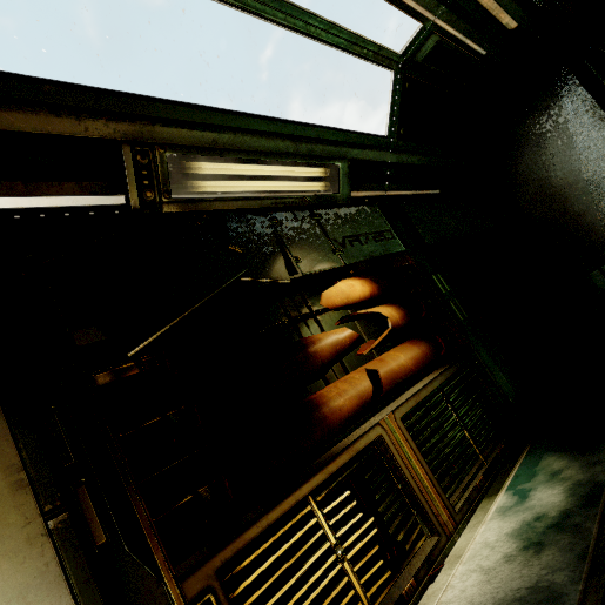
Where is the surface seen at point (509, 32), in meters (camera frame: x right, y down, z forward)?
(2.29, -2.98, 4.27)

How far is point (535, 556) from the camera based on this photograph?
1854 millimetres

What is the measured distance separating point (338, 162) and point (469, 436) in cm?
257

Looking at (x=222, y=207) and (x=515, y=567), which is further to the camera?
(x=222, y=207)

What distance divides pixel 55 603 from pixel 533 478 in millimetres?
2795

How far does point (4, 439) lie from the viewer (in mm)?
1332

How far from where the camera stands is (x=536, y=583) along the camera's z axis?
1.69 meters

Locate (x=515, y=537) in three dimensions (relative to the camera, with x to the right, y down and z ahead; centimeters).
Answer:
(121, 134, 208)

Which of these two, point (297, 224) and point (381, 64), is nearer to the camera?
point (297, 224)

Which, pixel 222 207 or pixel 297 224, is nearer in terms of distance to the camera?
pixel 222 207

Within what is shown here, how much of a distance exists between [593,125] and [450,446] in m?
5.54

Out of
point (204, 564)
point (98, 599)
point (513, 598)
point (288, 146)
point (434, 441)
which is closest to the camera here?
point (98, 599)

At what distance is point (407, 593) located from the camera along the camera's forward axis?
1.97m

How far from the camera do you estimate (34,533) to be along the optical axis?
1.25 metres

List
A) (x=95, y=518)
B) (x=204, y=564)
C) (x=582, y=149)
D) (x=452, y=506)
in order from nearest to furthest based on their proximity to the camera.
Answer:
(x=95, y=518) < (x=204, y=564) < (x=452, y=506) < (x=582, y=149)

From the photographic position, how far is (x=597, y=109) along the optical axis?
18.0 ft

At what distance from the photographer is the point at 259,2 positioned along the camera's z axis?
8.34 feet

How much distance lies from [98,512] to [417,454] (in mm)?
1942

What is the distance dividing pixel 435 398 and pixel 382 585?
137 cm

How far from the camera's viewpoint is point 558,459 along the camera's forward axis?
2628 mm

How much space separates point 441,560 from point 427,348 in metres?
1.59

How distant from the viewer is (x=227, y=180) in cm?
269

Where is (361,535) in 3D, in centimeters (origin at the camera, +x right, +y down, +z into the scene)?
(35, 138, 217)
